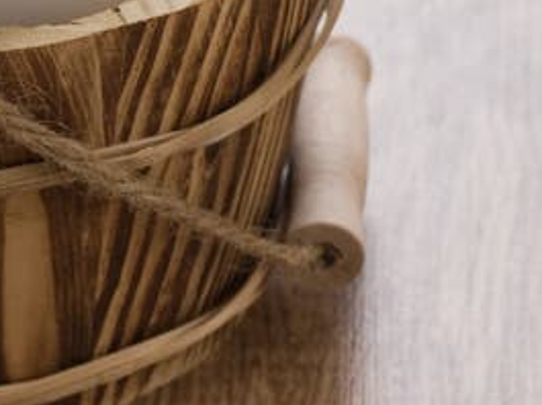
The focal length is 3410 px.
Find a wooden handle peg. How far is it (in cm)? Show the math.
Pixel: (332, 158)
Edge pixels: (328, 279), (336, 39)
Size in pixels = √((336 − 328)² + (279 − 39)²) = 240 px
Actual size ≈ 5.3 cm
Distance = focal length × actual size ÷ size in pixels = 3410 × 5.3 ÷ 240 = 75.3 cm
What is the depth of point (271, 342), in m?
0.750
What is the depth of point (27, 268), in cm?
68.5
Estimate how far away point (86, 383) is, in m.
0.709
